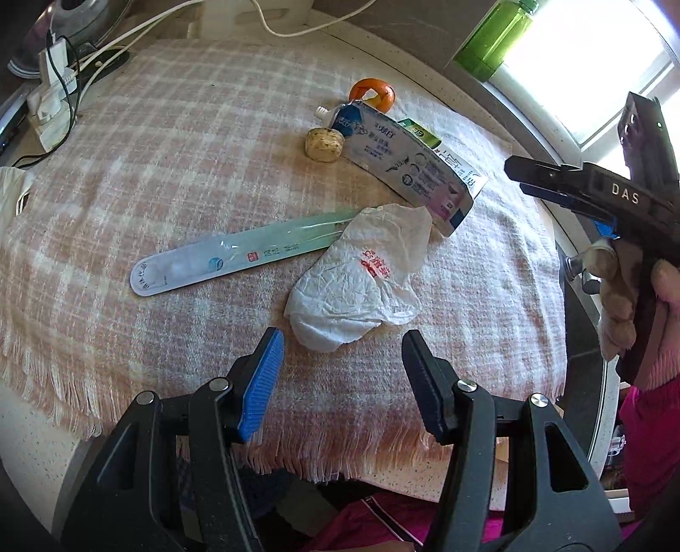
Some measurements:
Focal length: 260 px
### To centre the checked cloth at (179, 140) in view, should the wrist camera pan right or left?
left

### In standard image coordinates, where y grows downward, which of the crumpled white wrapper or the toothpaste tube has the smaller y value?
the toothpaste tube

